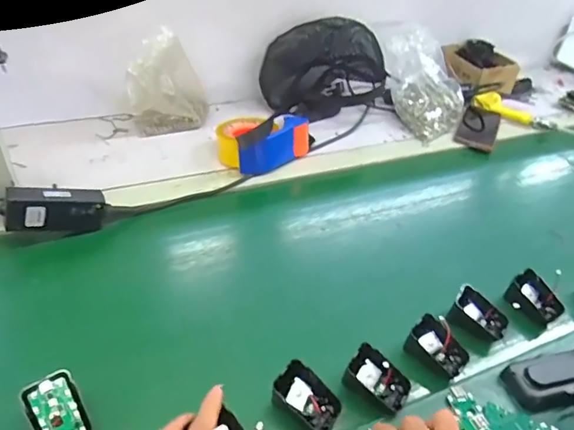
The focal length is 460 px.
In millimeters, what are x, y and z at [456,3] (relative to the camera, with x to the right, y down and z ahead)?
(502, -628, 1370)

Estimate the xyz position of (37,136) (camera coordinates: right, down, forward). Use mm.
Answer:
(-434, -137, 805)

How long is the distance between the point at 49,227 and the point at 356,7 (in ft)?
4.452

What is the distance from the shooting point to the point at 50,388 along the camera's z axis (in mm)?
430

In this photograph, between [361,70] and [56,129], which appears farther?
[361,70]

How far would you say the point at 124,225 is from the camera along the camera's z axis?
70.3 cm

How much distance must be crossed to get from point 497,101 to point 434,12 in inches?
21.66

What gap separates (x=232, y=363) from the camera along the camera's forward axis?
2.683 ft

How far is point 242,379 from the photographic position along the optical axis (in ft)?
2.675

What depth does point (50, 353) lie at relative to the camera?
0.707 metres

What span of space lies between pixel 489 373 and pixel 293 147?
0.454m

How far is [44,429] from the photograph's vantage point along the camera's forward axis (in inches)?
16.19

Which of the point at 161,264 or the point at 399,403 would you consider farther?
the point at 161,264

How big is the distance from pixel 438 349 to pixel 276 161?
0.399 metres

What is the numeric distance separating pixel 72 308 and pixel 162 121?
36.0 centimetres

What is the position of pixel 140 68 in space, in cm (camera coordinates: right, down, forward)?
(-23.8, -23.9, 75.1)

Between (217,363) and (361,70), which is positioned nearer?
(217,363)

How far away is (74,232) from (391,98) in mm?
703

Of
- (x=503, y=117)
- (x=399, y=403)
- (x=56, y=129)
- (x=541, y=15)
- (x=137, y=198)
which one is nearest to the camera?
(x=399, y=403)

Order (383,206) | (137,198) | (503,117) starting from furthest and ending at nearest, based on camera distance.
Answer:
(503,117), (383,206), (137,198)

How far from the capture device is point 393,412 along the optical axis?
471 millimetres

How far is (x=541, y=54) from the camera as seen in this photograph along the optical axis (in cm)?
128.9

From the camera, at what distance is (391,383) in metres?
0.483
